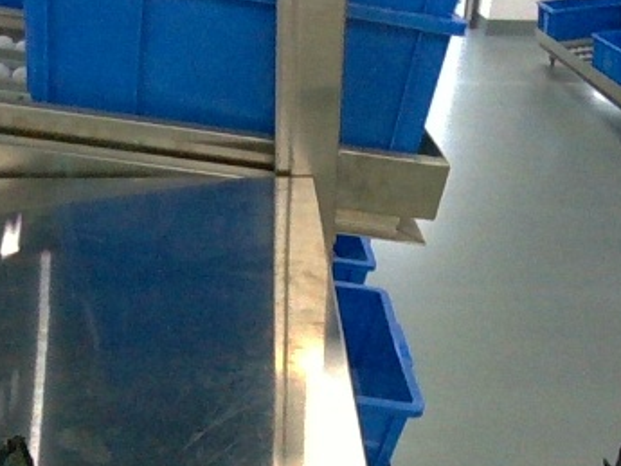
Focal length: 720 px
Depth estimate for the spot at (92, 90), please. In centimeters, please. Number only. 81.0
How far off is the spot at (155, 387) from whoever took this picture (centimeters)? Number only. 43.5
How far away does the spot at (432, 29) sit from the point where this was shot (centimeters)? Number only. 78.5
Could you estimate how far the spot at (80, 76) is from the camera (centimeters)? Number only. 80.3
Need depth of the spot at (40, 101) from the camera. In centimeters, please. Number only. 81.2
